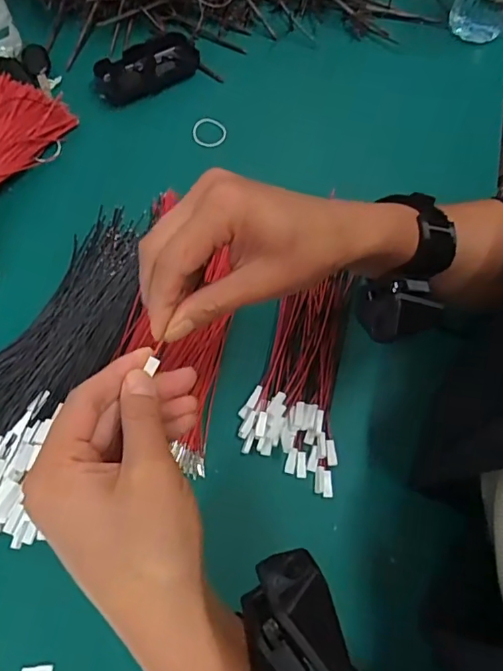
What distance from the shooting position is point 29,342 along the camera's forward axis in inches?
17.13

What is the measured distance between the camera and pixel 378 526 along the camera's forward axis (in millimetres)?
398

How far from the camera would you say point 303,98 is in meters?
0.649

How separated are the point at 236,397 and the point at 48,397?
0.490 ft

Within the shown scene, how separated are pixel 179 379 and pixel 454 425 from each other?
0.576 feet

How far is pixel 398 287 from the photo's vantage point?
0.338 metres

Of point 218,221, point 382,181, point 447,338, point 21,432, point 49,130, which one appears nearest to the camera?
point 218,221

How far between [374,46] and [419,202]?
0.374 meters

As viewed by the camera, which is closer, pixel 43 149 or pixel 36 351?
pixel 36 351

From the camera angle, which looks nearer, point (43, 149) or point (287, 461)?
point (287, 461)

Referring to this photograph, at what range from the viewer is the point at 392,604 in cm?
37.6

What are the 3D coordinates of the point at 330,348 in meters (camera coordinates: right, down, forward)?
(0.066, 0.009, 0.436)

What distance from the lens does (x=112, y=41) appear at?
22.70 inches

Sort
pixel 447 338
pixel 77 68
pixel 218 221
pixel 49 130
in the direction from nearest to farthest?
pixel 218 221
pixel 447 338
pixel 49 130
pixel 77 68

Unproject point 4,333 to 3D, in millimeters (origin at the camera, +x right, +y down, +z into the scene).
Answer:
(-222, -3, 470)

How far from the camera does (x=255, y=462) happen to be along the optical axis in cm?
41.8

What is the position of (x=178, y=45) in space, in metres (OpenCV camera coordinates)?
(-0.081, -0.326, 0.569)

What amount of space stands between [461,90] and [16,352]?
619 mm

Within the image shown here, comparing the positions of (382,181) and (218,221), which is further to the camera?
(382,181)

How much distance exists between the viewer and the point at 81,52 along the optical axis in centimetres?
57.0

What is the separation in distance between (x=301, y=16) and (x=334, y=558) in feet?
1.888

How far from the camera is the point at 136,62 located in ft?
1.845

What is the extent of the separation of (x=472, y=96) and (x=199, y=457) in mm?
589
